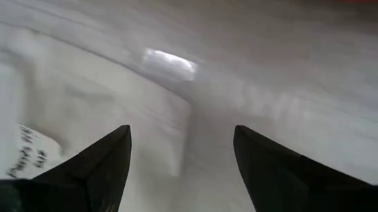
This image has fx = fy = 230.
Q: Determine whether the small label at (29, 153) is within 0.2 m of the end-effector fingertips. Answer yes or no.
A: Yes.
